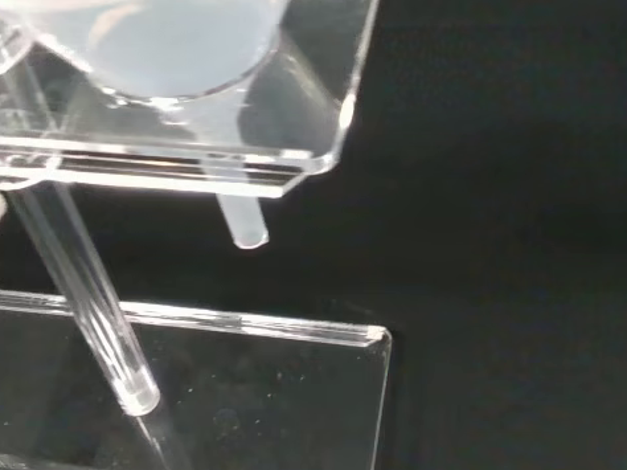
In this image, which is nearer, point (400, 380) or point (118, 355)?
point (118, 355)

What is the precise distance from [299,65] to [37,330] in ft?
0.778

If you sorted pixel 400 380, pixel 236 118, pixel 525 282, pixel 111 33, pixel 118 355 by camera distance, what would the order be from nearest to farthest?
pixel 111 33, pixel 236 118, pixel 118 355, pixel 400 380, pixel 525 282

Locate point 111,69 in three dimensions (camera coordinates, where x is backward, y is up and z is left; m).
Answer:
(-0.159, 0.032, 0.039)

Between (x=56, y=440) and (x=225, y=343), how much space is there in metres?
0.079

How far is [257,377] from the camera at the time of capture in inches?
13.36

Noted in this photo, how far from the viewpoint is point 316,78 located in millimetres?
176

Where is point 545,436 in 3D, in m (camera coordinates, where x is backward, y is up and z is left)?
(-0.315, -0.078, -0.090)

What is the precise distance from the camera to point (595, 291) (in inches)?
14.12

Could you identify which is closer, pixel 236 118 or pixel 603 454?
pixel 236 118

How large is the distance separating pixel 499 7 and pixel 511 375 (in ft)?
0.876

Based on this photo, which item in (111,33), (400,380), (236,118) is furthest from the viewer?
(400,380)

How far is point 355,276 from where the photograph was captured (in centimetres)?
37.5

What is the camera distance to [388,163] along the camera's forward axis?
42.4 cm

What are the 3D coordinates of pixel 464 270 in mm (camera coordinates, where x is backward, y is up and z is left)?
(-372, -17, -70)

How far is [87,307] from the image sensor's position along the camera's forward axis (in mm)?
275

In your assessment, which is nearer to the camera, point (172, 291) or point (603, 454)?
point (603, 454)

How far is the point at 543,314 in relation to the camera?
353 millimetres

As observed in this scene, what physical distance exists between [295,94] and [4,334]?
24.8 centimetres

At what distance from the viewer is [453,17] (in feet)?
1.661

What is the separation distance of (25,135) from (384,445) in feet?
0.649

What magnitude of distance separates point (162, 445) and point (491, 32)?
1.035 ft

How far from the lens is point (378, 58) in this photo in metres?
0.485
